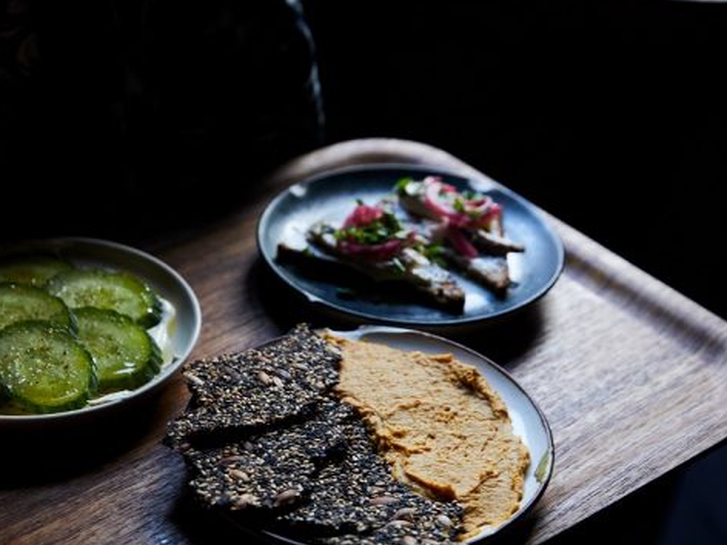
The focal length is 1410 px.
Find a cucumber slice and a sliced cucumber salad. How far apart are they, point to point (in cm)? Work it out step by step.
Cucumber slice: pixel (108, 293), depth ≈ 75.8 cm
Sliced cucumber salad: pixel (46, 333), depth ≈ 71.1 cm
Difference in the image plane ≈ 3.4 cm
Depth difference = 75.8 − 71.1 = 4.7 cm
Total distance = √(difference in the image plane² + depth difference²) = √(3.4² + 4.7²) = 5.8 cm
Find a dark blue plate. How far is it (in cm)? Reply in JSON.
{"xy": [387, 294], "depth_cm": 81.2}
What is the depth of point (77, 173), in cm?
81.8
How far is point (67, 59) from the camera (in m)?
0.769
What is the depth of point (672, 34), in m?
1.011
